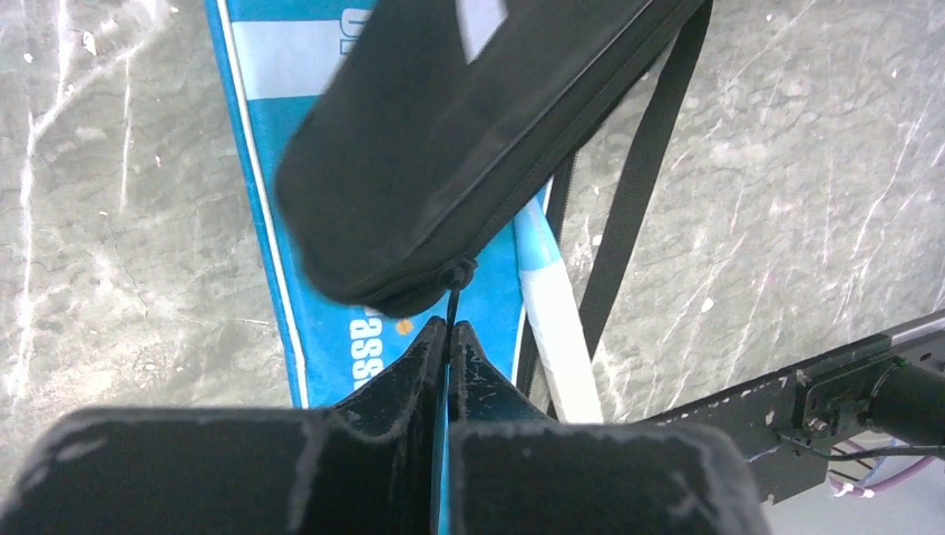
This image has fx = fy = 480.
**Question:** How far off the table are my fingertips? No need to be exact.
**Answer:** 0.10 m

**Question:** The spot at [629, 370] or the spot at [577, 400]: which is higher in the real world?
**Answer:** the spot at [577, 400]

